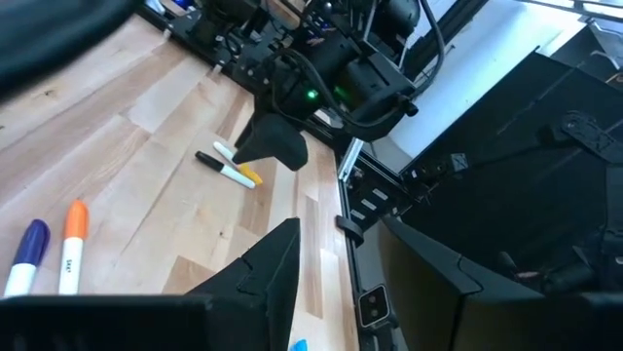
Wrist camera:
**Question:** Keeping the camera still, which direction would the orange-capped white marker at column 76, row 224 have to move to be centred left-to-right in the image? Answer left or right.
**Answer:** right

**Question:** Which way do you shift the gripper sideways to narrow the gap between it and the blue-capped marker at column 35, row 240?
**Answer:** left

